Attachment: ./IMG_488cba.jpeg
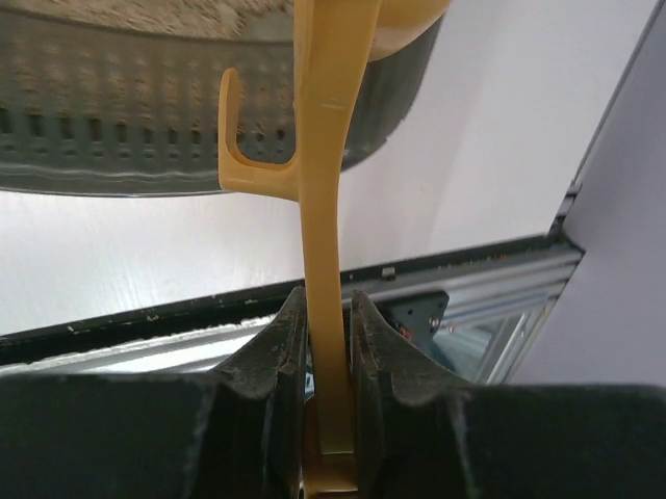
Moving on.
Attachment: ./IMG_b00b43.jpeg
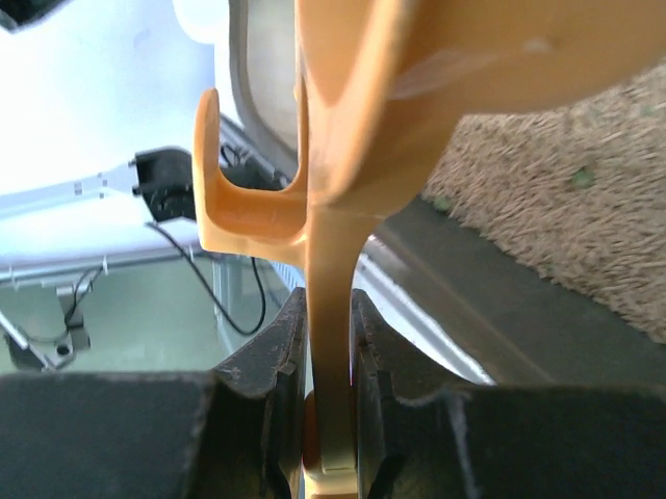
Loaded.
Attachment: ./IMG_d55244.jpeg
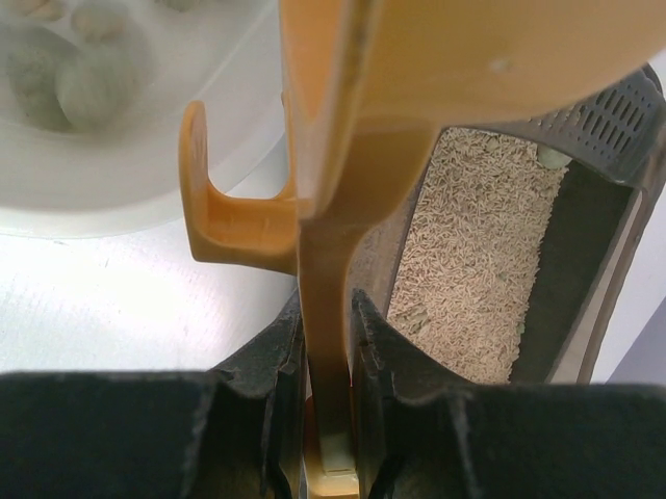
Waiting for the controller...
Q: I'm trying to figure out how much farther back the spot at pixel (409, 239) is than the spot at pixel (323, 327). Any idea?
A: Around 19.5 centimeters, I think.
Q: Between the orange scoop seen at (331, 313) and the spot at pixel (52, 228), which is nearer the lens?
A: It's the orange scoop seen at (331, 313).
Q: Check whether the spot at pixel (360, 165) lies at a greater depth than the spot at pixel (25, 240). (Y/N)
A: N
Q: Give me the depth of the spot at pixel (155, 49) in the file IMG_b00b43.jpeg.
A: 70.2 centimeters or so.
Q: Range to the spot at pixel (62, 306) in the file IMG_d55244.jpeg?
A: Approximately 21.6 centimeters.
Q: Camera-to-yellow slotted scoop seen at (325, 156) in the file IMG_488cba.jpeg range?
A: Around 8.6 centimeters.
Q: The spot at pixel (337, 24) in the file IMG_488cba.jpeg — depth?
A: The depth is 7.3 centimeters.
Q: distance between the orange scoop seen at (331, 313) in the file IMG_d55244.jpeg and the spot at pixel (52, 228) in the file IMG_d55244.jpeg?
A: About 9.3 centimeters.
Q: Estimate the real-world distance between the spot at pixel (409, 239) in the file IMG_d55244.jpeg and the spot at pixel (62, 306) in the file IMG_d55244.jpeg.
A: Close to 21.7 centimeters.
